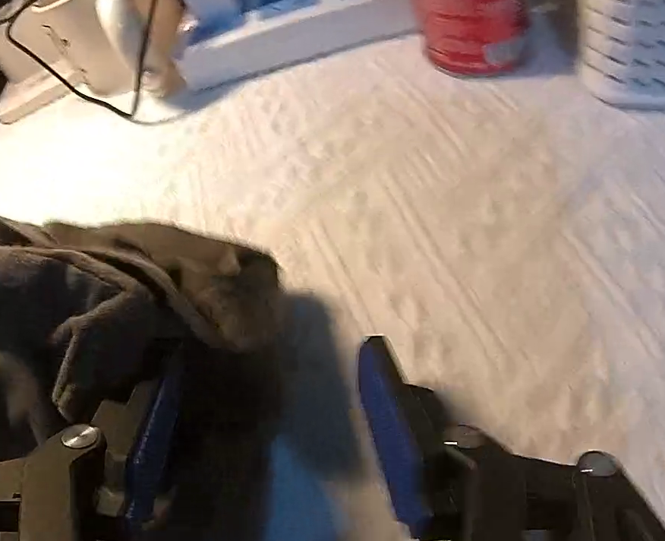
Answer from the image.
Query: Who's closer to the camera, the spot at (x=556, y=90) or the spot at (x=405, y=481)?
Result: The spot at (x=405, y=481)
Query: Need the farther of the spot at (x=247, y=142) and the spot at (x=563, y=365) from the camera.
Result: The spot at (x=247, y=142)
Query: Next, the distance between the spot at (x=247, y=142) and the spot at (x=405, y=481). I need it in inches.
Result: Approx. 6.8 inches
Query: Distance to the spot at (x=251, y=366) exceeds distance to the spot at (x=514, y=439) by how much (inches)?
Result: Approx. 1.3 inches
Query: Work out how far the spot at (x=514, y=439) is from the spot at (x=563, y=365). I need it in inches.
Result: Approx. 1.0 inches
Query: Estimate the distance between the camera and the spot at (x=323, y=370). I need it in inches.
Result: Approx. 5.8 inches
